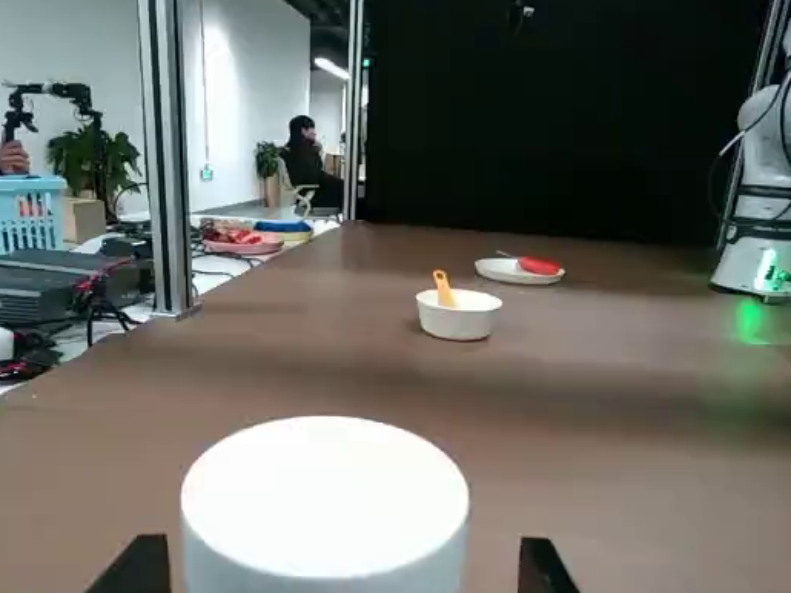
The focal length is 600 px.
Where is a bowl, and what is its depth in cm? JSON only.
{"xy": [463, 323], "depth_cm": 79.0}
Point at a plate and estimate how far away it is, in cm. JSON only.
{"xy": [496, 269], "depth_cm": 120.0}
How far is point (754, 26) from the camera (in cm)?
159.5
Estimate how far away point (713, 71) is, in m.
1.65
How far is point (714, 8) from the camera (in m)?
1.60
